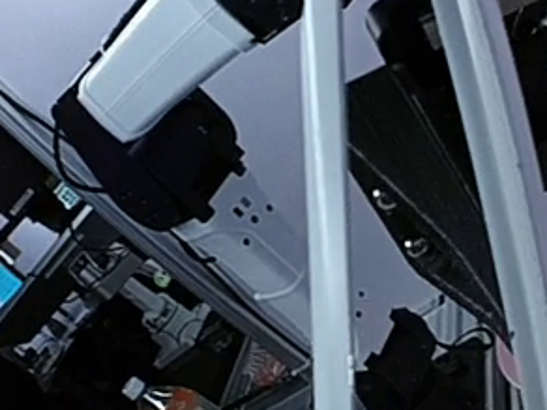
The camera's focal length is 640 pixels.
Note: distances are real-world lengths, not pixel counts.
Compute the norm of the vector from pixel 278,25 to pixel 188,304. Approximately 1298 millimetres.
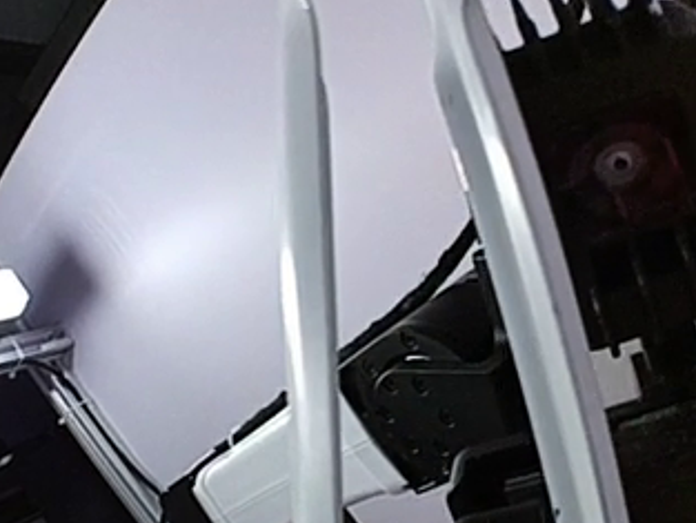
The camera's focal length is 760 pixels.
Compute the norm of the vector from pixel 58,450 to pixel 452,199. Approximately 581 millimetres.
